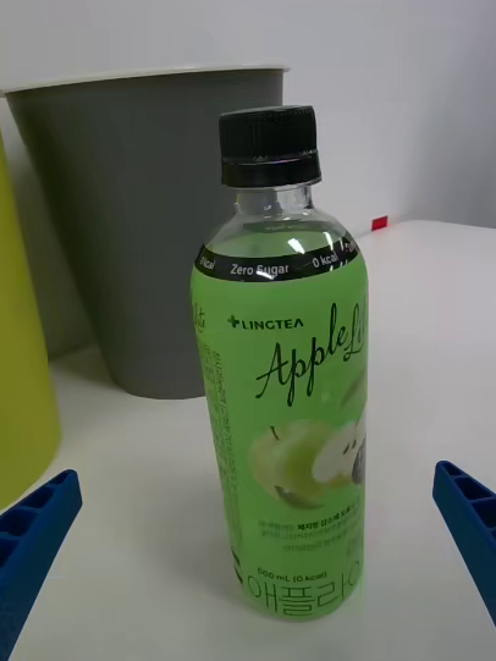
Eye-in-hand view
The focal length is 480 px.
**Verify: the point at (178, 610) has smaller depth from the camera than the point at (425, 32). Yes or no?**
yes

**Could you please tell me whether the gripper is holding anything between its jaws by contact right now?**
No, nothing is gripped.

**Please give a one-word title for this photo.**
Refreshment

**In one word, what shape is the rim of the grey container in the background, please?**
Round

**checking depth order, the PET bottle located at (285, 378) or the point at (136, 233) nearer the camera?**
the PET bottle located at (285, 378)

